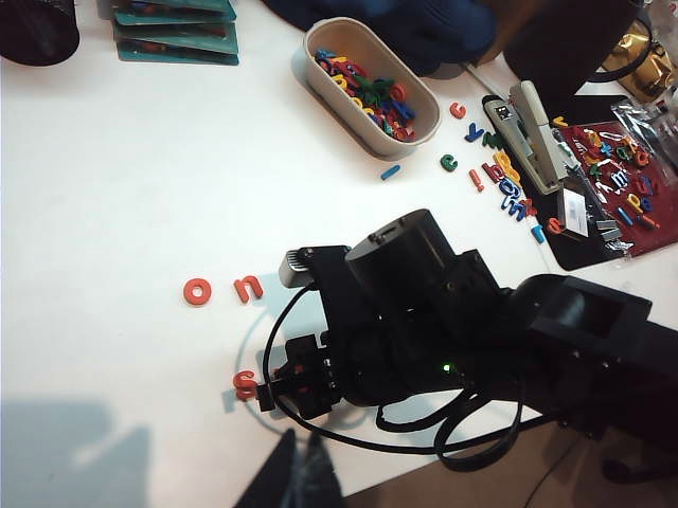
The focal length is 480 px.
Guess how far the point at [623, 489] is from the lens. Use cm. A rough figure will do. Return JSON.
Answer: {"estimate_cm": 135}
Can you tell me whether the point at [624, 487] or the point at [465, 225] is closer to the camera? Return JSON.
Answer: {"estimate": "point at [465, 225]"}
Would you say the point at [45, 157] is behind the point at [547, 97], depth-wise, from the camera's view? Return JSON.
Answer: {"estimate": false}
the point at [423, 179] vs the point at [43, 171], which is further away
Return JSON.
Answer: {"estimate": "point at [423, 179]"}
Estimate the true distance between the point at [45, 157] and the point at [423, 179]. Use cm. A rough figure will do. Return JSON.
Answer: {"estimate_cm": 41}
